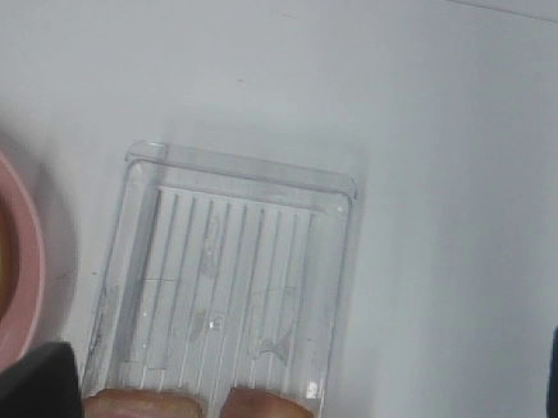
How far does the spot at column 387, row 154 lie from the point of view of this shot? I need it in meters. around 0.419 meters
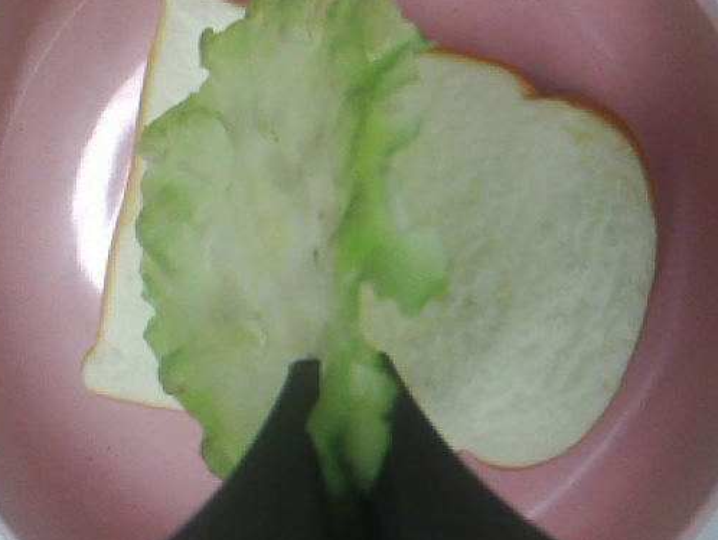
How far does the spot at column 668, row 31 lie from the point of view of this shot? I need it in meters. around 0.161 meters
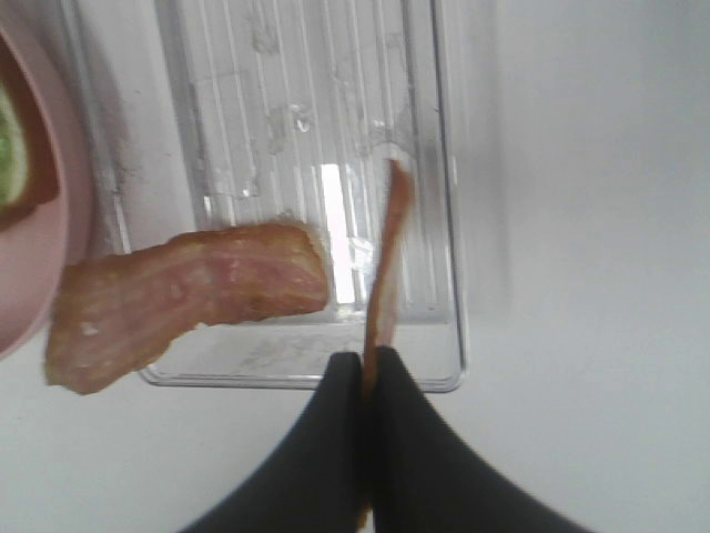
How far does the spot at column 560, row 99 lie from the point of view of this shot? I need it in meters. around 0.208 meters
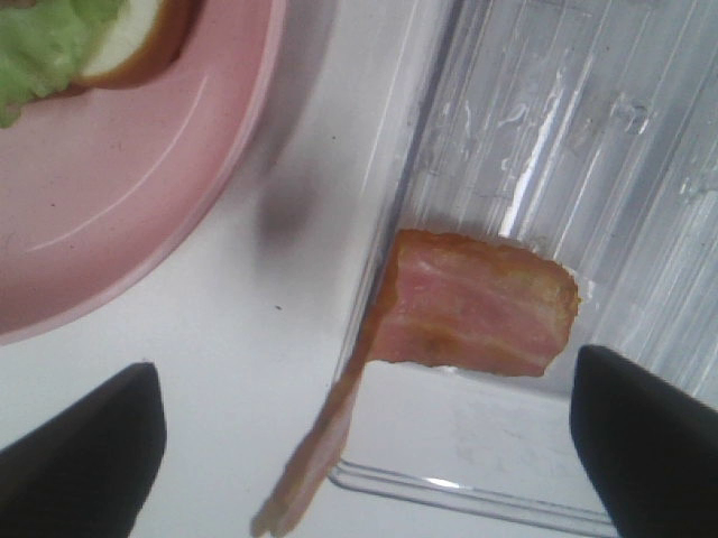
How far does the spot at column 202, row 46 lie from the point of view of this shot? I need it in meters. around 0.141 meters
